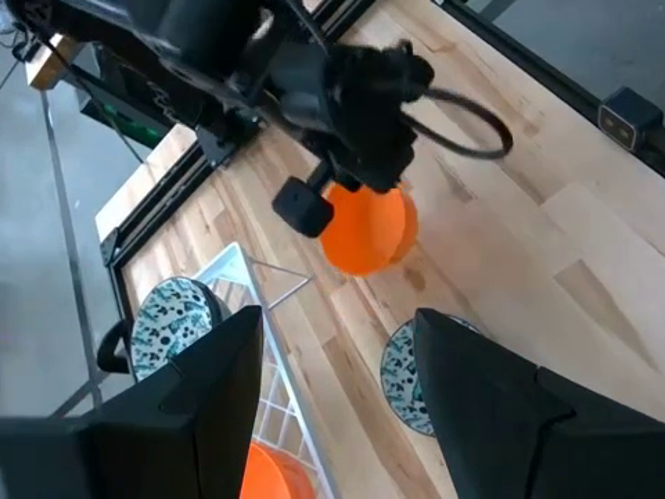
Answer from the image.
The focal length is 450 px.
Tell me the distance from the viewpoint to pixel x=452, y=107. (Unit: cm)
The depth is 59.1 cm.

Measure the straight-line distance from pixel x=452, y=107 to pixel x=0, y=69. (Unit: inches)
About 194.2 in.

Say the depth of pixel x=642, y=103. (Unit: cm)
That's 42.9 cm.

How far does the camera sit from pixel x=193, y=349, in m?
About 0.078 m from the camera.

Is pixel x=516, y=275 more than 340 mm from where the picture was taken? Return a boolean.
True

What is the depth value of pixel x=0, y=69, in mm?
Estimated at 3983 mm.

